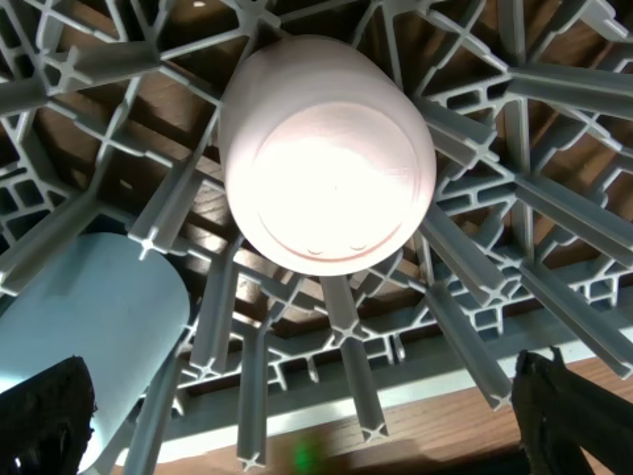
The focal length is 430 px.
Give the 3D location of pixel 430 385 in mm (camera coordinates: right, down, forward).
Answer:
(66, 86, 253)

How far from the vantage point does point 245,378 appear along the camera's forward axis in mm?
216

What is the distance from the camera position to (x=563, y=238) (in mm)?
231

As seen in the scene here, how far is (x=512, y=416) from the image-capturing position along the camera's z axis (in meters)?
0.32

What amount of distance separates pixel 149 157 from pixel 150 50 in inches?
2.24

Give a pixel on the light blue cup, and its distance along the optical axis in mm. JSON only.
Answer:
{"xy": [73, 329], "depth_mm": 153}

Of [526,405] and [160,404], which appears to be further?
[160,404]

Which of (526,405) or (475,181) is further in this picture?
(475,181)

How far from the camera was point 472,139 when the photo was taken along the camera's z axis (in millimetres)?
184

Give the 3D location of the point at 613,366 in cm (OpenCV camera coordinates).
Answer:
(11.9, 5.1, 17.7)

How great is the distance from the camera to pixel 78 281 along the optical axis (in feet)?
0.56

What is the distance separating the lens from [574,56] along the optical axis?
207 mm

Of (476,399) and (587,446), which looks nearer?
(587,446)

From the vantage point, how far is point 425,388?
254 millimetres

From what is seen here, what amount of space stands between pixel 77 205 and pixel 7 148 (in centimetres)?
5.5

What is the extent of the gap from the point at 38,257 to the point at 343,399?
0.18m

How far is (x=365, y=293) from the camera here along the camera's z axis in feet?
0.78

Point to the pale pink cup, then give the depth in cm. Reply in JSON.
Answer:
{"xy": [329, 151], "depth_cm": 10.9}

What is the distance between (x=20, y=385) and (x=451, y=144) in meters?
0.18
